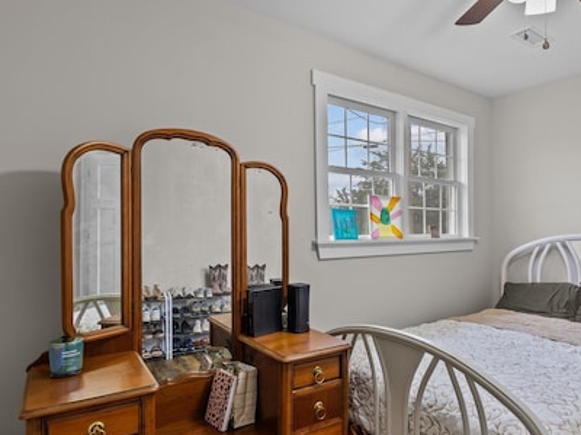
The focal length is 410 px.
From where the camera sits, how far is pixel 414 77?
3.08m

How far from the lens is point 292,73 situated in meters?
2.54

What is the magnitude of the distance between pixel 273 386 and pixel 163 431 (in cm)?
51

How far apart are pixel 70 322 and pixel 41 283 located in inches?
13.5

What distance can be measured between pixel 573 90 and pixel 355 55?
1789 mm

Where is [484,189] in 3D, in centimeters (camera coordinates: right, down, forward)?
(177, -26, 351)

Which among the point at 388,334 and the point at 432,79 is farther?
the point at 432,79

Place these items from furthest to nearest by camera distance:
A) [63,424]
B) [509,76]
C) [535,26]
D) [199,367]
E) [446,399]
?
[509,76] > [535,26] > [199,367] > [446,399] > [63,424]

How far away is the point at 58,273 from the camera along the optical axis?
74.1 inches

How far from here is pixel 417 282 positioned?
9.82 ft

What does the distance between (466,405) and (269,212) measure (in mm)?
1286

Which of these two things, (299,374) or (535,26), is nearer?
(299,374)

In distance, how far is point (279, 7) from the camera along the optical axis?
7.83 feet

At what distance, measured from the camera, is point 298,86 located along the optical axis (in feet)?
8.37

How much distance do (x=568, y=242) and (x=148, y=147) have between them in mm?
3011

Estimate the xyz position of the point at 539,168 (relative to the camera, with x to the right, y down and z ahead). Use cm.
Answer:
(211, -42, 321)

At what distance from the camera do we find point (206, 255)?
6.38 ft

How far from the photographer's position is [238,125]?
2.35 metres

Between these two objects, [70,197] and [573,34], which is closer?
[70,197]

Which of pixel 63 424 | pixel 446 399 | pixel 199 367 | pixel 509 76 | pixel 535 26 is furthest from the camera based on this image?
pixel 509 76

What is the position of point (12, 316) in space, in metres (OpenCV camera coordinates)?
(-1.08, 0.41, 1.81)

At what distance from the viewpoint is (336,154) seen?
110 inches

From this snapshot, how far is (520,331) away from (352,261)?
3.92 ft
